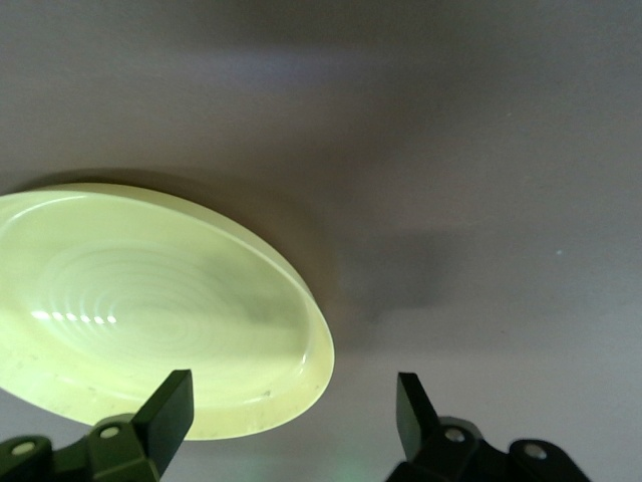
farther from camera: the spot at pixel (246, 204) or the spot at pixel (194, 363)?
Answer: The spot at pixel (194, 363).
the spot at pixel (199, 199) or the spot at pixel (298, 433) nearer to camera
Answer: The spot at pixel (199, 199).
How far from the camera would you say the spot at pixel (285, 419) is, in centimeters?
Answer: 22.6 cm.
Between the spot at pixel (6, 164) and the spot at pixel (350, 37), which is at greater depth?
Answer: The spot at pixel (6, 164).
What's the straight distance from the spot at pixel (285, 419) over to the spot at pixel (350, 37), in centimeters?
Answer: 20.0 cm.
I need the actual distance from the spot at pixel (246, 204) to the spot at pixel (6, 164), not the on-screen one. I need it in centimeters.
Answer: 9.0 cm.
